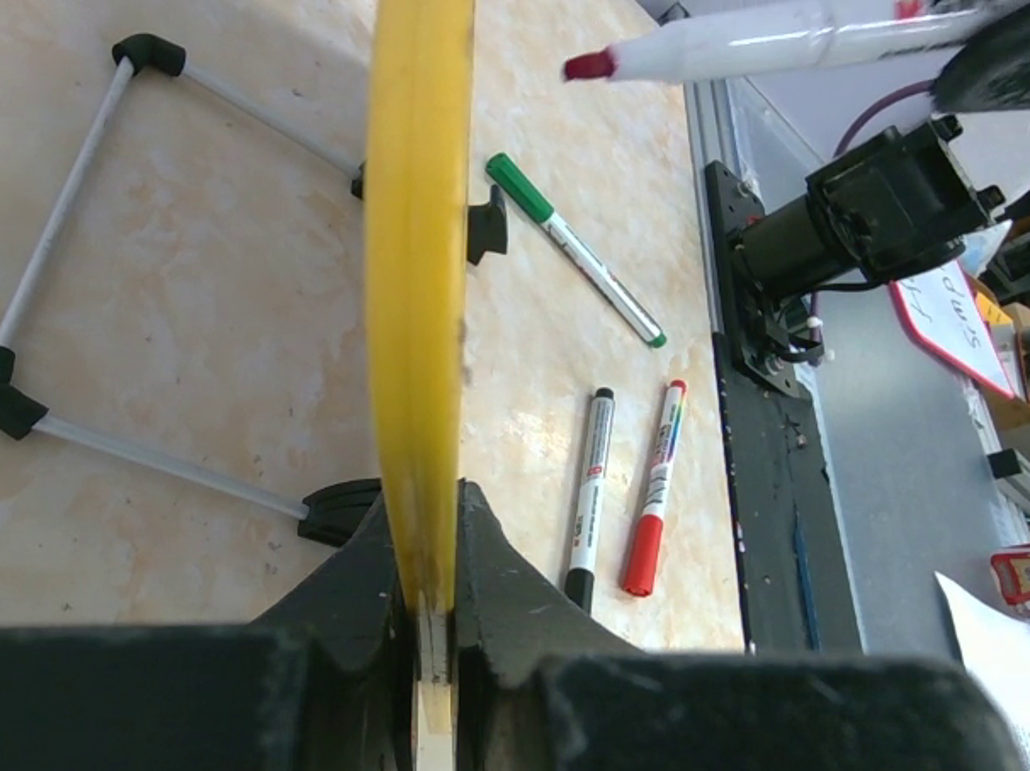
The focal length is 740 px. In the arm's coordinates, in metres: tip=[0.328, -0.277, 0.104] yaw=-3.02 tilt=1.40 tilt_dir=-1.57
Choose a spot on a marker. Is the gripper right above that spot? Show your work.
Marker: pixel (638, 583)
Where the gripper would land: (248, 593)
Gap right in the image ≈ 0.180 m
Gap up in the image ≈ 0.031 m
Image right, in the arm's axes = (cos(yaw), sin(yaw)) = (cos(-3.02), sin(-3.02)) = (-0.993, -0.121)
Image up, in the arm's axes = (-sin(yaw), cos(yaw)) = (0.121, -0.993)
Move = gap right × image right + gap up × image up = 0.180 × (-0.993, -0.121) + 0.031 × (0.121, -0.993) = (-0.175, -0.053) m
Target = tip + move = (0.328, -0.277) + (-0.175, -0.053) = (0.153, -0.330) m
Distance to move = √((-0.175)² + (-0.053)²) = 0.183 m
Lined up (within 0.02 m)? 0.183 ≥ 0.02, so no
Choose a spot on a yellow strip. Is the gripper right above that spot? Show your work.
Yellow strip: pixel (417, 158)
Where the gripper would land: (248, 593)
Gap right in the image ≈ -0.057 m, ignoring height (the point only appears right of the landing spot because of the viewpoint)
Gap up in the image ≈ -0.007 m, ignoring height (the point only appears above the landing spot because of the viewpoint)
Image right, in the arm's axes = (cos(yaw), sin(yaw)) = (cos(-3.02), sin(-3.02)) = (-0.993, -0.121)
Image up, in the arm's axes = (-sin(yaw), cos(yaw)) = (0.121, -0.993)
Move = gap right × image right + gap up × image up = -0.057 × (-0.993, -0.121) + (-0.007) × (0.121, -0.993) = (0.056, 0.014) m
Target = tip + move = (0.328, -0.277) + (0.056, 0.014) = (0.384, -0.263) m
Distance to move = √(0.056² + 0.014²) = 0.058 m
Lined up (within 0.02 m)? 0.058 ≥ 0.02, so no
